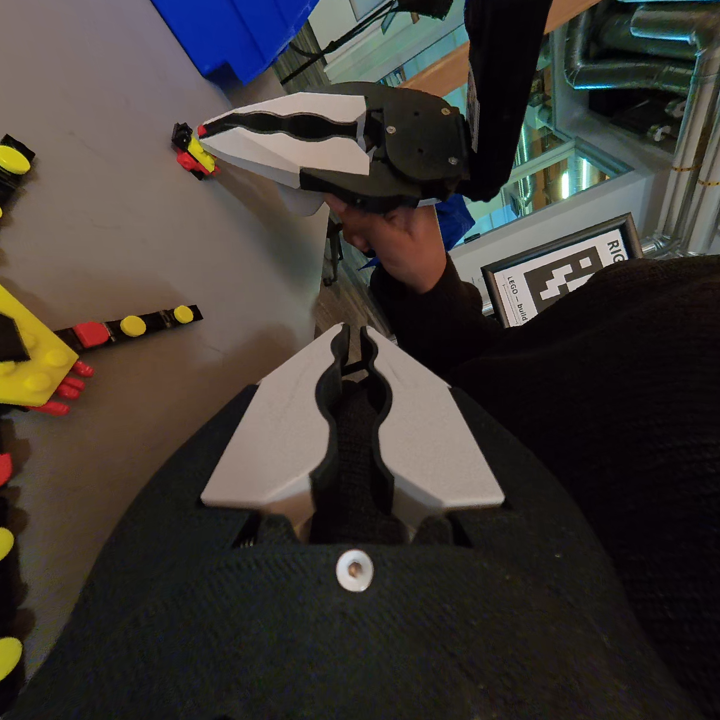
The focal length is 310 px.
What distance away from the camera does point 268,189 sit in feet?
0.931

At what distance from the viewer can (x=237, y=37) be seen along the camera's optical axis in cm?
22.1

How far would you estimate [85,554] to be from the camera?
94 millimetres

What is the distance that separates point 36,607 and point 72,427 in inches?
1.87

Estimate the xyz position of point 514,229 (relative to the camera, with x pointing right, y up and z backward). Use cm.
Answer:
(136.1, 114.3, -271.6)

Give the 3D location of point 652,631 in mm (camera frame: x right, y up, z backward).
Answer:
(121, -112, -129)

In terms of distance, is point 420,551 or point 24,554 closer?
point 420,551

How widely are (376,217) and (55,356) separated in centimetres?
20.8

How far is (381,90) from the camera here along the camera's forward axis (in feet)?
0.660

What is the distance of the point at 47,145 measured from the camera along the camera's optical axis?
0.121 metres

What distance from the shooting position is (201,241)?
18.3 centimetres

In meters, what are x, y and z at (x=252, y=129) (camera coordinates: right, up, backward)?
(-0.065, 0.142, -0.191)

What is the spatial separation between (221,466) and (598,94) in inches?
189.57

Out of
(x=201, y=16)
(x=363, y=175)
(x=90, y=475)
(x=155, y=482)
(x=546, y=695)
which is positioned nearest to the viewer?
(x=546, y=695)

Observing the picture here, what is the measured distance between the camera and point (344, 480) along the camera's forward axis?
0.198 m

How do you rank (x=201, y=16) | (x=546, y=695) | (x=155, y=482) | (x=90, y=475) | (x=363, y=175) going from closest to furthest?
(x=546, y=695), (x=155, y=482), (x=90, y=475), (x=363, y=175), (x=201, y=16)

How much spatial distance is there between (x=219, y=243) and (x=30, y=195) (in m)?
0.092

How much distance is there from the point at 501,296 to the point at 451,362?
0.470m

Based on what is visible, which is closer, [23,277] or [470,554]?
[470,554]

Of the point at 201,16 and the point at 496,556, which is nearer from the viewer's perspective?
the point at 496,556

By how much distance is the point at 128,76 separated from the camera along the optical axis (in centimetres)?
17.1

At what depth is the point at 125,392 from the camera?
11.9 cm
